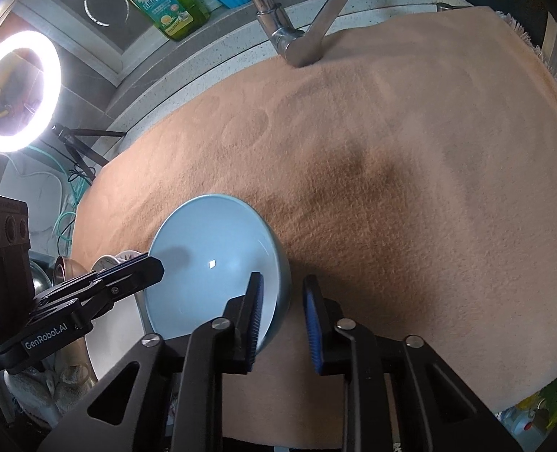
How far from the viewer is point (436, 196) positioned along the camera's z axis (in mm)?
133

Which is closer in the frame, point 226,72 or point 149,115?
point 226,72

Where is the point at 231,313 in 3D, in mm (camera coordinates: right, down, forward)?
(-19, 36, 87)

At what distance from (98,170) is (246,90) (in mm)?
434

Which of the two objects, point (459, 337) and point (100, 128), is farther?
point (100, 128)

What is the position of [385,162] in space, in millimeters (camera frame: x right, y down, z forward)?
(80, -48, 154)

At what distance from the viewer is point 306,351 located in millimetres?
144

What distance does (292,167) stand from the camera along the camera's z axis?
0.184 metres

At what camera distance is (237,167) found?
0.207 m

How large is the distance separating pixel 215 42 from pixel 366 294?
1.483ft

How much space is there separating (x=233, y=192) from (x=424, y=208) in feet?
0.517

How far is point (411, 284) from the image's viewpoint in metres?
0.129

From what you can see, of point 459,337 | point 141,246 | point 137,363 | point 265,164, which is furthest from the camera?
point 141,246

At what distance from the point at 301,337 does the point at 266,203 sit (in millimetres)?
107

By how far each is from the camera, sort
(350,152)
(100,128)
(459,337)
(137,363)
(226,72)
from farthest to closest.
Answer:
1. (100,128)
2. (226,72)
3. (350,152)
4. (459,337)
5. (137,363)

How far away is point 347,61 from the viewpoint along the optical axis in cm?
18.7

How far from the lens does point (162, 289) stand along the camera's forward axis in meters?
0.150

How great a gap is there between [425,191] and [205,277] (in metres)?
0.171

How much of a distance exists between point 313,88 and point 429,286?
7.92 inches

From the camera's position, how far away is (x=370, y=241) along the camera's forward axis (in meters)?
0.147

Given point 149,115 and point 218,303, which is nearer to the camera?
point 218,303

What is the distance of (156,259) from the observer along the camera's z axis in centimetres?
13.9

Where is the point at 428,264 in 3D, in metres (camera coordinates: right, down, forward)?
(0.099, 0.026, 0.127)
